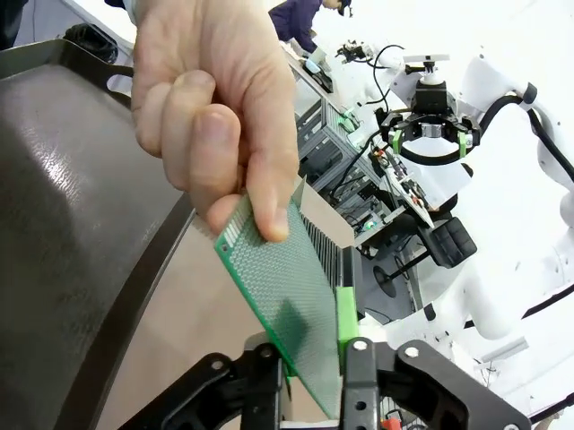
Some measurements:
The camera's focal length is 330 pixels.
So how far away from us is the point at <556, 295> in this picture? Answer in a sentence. I'd say 0.63 meters.
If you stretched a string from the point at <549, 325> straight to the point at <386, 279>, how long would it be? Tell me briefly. ~1.76 meters
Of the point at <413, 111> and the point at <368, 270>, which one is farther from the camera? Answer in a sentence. The point at <368, 270> is further.
